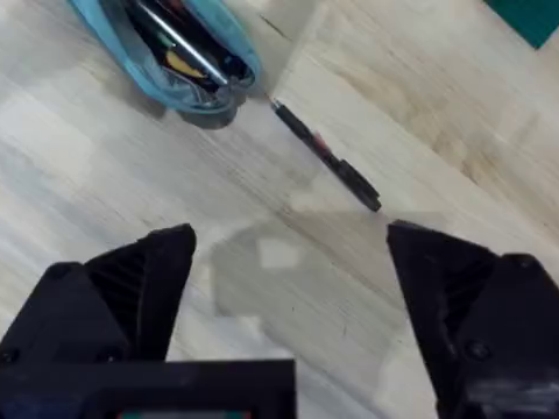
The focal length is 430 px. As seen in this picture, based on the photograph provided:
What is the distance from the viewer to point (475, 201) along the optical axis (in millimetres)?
388

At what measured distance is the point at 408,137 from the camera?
386mm

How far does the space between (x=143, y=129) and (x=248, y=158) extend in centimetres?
9.7

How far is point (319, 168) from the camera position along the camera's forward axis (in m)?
0.385

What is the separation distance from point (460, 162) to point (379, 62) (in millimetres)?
118

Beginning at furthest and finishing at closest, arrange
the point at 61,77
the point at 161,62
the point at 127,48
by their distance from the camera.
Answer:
the point at 61,77
the point at 161,62
the point at 127,48

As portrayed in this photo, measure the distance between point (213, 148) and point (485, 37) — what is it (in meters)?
0.270

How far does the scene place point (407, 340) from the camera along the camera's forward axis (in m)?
0.388

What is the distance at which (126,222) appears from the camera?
382 mm

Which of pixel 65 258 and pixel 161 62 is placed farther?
pixel 65 258

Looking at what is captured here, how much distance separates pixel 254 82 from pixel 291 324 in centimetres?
21.4

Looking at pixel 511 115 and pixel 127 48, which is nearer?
pixel 127 48

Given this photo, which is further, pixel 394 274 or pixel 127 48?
pixel 394 274

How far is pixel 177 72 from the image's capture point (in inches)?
13.84

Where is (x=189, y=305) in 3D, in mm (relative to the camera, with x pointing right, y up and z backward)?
(-80, -86, -384)

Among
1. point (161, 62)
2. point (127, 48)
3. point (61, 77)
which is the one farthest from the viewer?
point (61, 77)

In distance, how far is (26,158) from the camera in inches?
14.94

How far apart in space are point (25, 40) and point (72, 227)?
0.171 metres

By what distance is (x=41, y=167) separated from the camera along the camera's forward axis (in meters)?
0.380

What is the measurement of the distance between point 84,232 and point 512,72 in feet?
1.364

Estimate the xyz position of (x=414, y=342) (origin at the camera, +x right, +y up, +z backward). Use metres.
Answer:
(0.123, -0.122, -0.388)

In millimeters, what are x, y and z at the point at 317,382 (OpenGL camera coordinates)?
(34, -156, -387)

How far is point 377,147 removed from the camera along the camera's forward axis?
386mm
